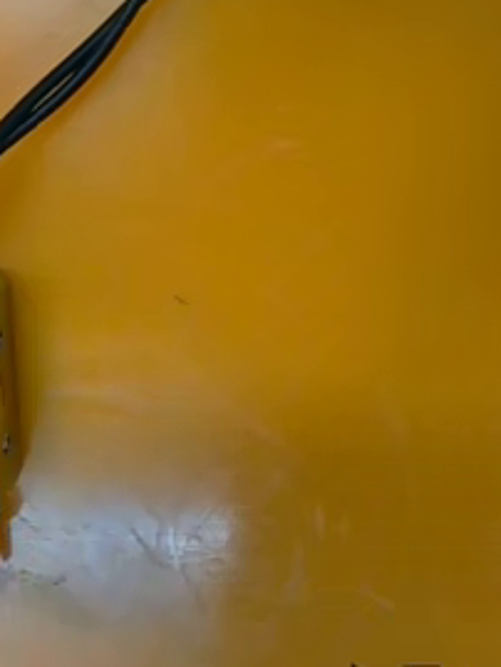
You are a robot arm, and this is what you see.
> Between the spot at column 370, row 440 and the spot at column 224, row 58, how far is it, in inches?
My estimate is 2.2 inches.
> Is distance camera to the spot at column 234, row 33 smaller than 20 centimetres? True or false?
true
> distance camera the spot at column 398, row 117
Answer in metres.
About 0.117 metres.
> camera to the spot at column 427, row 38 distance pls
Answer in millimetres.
Looks like 113 millimetres.
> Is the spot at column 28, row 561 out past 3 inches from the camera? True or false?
true
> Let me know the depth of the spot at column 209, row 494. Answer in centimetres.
Maybe 14.0 centimetres.
